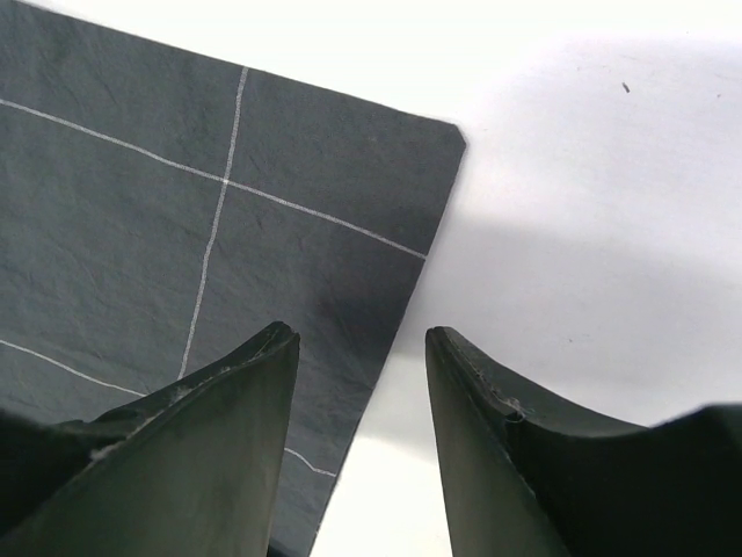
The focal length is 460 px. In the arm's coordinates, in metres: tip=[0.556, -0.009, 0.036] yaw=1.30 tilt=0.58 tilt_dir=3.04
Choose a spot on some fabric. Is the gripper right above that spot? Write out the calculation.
Fabric: pixel (194, 200)
Where the gripper would land: (366, 313)
Error right in the image ≈ -0.062 m
Error up in the image ≈ 0.039 m
Image right, in the arm's axes = (cos(yaw), sin(yaw)) = (cos(1.30), sin(1.30)) = (0.267, 0.964)
Image up, in the arm's axes = (-sin(yaw), cos(yaw)) = (-0.964, 0.267)
Move = error right × image right + error up × image up = -0.062 × (0.267, 0.964) + 0.039 × (-0.964, 0.267) = (-0.054, -0.049) m
New position = tip + move = (0.556, -0.009) + (-0.054, -0.049) = (0.502, -0.058) m
Length of the move = √((-0.054)² + (-0.049)²) = 0.073 m
Lined up (within 0.02 m)? 0.073 ≥ 0.02, so no
